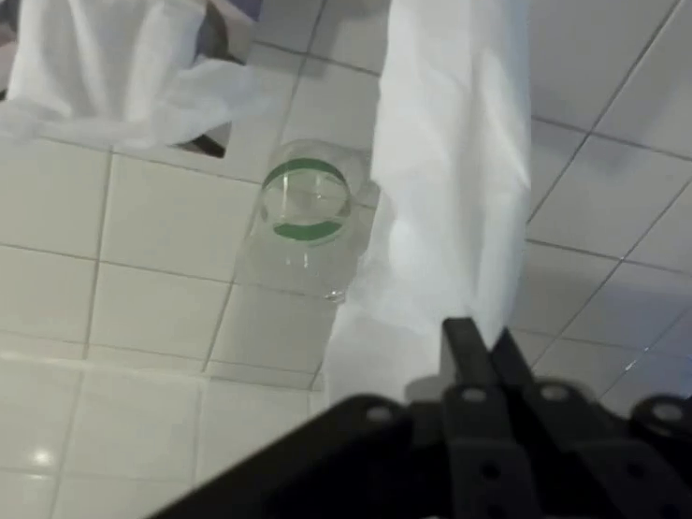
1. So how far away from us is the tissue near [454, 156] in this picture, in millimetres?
174 mm
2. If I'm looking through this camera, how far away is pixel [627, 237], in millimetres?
591 mm
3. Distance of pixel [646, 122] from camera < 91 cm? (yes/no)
yes
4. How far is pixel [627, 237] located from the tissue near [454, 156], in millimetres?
469 mm
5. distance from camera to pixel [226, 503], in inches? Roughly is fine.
4 in
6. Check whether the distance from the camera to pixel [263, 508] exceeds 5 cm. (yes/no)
yes
